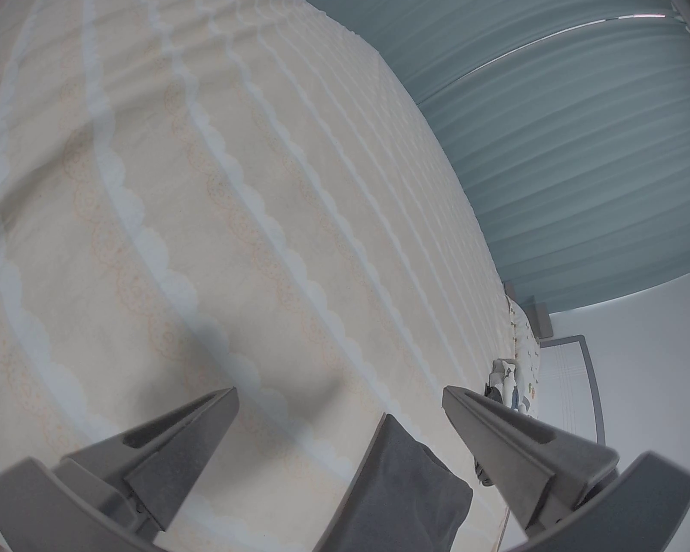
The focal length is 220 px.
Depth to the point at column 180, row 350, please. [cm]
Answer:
about 9.4 cm
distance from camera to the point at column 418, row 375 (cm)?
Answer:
about 24.6 cm
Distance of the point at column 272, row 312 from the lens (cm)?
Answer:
about 14.0 cm
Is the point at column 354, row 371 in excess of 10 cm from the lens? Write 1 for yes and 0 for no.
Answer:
1
